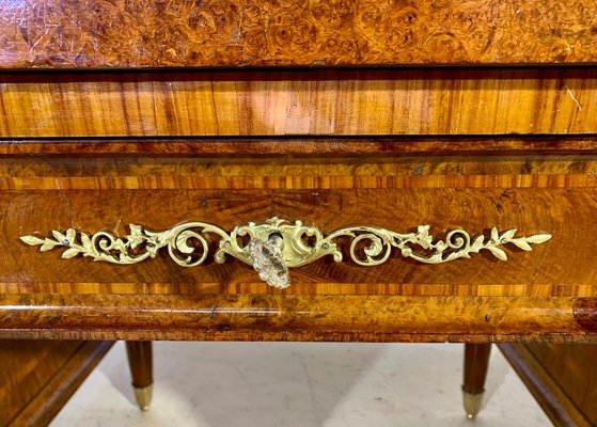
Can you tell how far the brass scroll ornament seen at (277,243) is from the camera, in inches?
Roughly 26.9 in
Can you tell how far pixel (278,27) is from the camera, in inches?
Roughly 24.8 in
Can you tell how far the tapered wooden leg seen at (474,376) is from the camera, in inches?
Roughly 42.5 in
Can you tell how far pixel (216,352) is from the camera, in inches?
Roughly 49.7 in
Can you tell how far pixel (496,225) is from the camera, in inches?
Roughly 27.1 in
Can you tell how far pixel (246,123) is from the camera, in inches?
Roughly 26.1 in
